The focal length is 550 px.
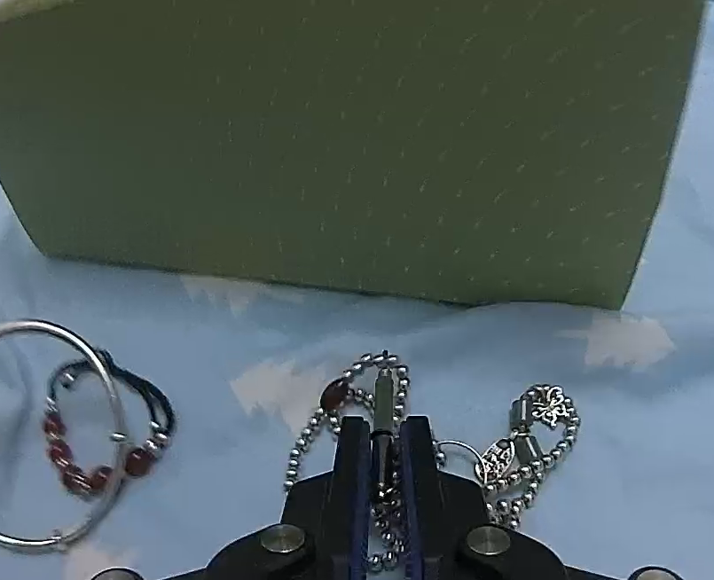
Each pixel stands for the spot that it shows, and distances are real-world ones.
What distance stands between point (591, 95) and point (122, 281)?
175 mm

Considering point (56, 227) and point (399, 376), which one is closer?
point (399, 376)

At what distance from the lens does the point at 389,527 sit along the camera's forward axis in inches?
4.65

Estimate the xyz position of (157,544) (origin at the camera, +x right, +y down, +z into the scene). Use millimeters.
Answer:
(-53, 66, 125)

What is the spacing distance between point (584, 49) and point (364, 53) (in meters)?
0.052

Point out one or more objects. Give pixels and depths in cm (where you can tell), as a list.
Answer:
- green box (330, 127): 13.9 cm
- ball-chain necklace (383, 411)
- silver bangle (24, 437)

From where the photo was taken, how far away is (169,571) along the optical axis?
11.9 cm

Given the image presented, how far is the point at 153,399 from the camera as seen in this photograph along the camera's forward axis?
0.159 meters

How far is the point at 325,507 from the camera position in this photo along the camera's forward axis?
0.290ft

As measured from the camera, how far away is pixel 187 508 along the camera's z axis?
0.133 m

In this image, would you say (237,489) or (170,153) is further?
(170,153)

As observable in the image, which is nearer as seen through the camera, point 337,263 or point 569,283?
point 569,283

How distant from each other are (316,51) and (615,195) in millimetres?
84

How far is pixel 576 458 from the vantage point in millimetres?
129

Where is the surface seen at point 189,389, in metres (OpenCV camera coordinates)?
(-0.052, 0.031, 0.161)

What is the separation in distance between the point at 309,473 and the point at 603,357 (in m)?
0.089

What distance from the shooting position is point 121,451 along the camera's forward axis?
0.144 metres

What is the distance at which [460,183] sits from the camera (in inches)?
5.54
